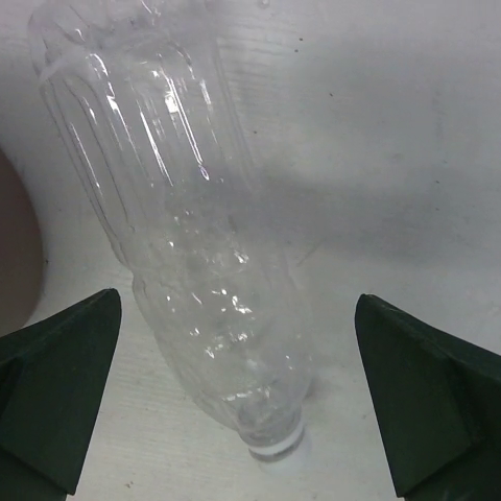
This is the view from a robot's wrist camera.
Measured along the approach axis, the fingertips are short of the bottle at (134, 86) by 8 cm.
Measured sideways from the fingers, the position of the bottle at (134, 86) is 4 cm to the left.
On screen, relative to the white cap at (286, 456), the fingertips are higher.
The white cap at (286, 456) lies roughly 9 cm from the fingertips.
